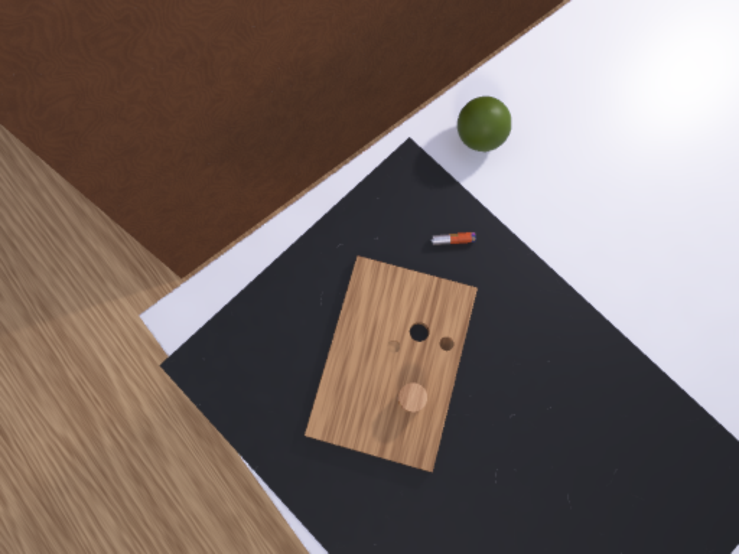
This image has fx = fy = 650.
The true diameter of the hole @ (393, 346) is 1.2 cm.
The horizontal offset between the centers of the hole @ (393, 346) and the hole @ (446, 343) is 5.2 cm.
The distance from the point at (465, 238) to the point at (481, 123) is 11.6 cm.
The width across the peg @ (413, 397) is 2.6 cm.
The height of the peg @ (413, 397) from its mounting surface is 2.1 cm.
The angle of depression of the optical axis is 76°.
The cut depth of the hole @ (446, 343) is 0.9 cm.
